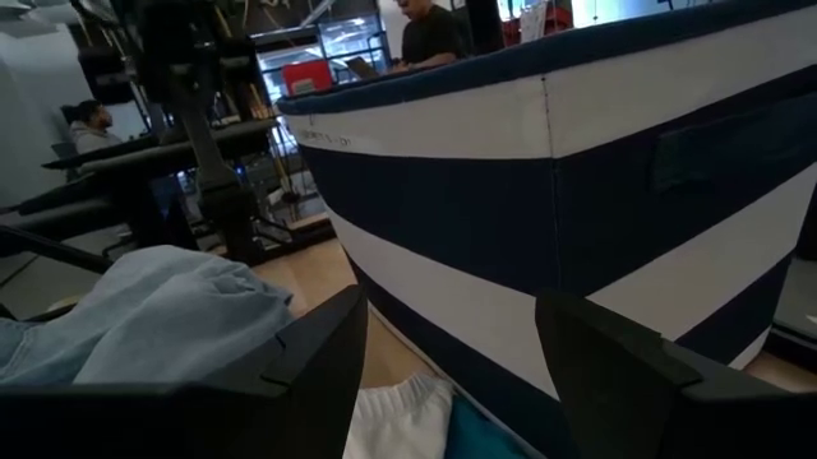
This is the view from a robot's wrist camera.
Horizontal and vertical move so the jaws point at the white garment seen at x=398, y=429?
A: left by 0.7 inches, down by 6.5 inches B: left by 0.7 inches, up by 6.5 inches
A
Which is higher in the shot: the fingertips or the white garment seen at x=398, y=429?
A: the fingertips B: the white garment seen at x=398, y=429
A
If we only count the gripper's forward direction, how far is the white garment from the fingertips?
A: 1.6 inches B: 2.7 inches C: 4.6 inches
C
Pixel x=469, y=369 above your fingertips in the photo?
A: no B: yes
A
